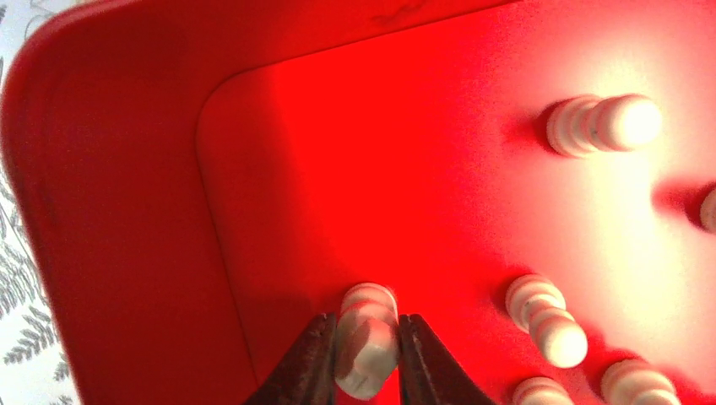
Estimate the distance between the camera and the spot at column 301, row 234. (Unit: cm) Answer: 11.2 centimetres
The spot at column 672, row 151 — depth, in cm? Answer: 9.6 centimetres
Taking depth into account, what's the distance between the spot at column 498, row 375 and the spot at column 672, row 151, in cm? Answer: 8.0 centimetres
